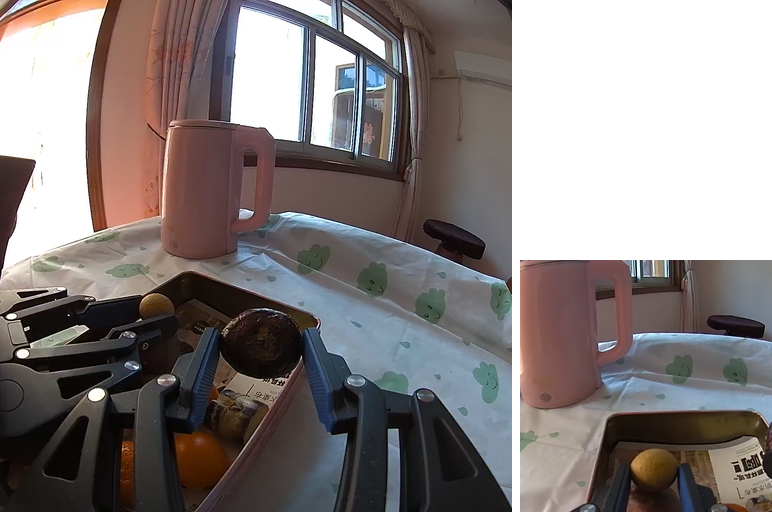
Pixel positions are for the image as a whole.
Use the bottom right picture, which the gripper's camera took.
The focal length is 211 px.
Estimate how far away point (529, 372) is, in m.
0.253
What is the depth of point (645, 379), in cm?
33.3
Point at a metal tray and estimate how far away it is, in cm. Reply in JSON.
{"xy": [684, 422], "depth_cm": 20.0}
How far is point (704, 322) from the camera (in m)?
2.285
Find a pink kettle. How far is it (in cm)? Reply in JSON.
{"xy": [560, 329], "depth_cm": 23.9}
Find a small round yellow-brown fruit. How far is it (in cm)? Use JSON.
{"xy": [653, 471], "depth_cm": 10.9}
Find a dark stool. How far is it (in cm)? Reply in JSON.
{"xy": [735, 326], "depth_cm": 172.0}
